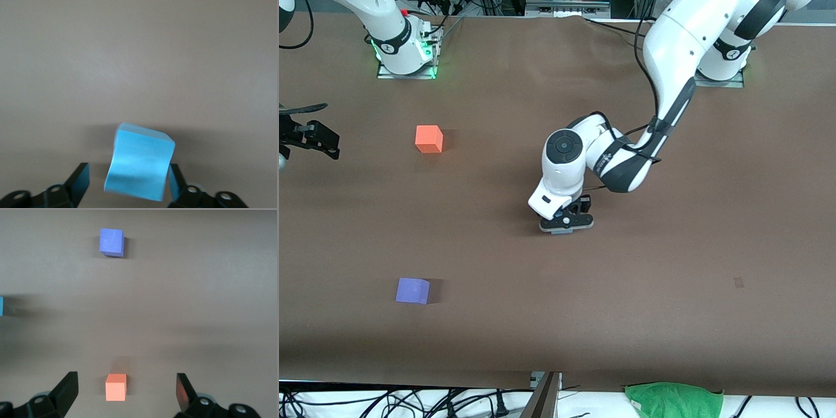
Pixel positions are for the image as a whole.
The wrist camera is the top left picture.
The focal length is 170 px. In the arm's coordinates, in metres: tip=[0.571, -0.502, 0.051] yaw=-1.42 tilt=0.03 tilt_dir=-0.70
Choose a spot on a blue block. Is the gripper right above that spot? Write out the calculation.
Blue block: at (139, 162)
Where the gripper would land: (129, 169)
Error right in the picture: about 0.010 m
Error up in the picture: about 0.010 m
Picture right, in the arm's axes = (cos(yaw), sin(yaw)) = (cos(-1.42), sin(-1.42)) = (0.150, -0.989)
Picture up, in the arm's axes = (-sin(yaw), cos(yaw)) = (0.989, 0.150)
Move = error right * picture right + error up * picture up = 0.010 * (0.150, -0.989) + 0.010 * (0.989, 0.150) = (0.011, -0.008) m
Target = tip + move = (0.571, -0.502) + (0.011, -0.008) = (0.582, -0.510) m
Length of the move = sqrt(0.011^2 + (-0.008)^2) = 0.014 m
Lined up (within 0.02 m)? 0.014 < 0.02, so yes
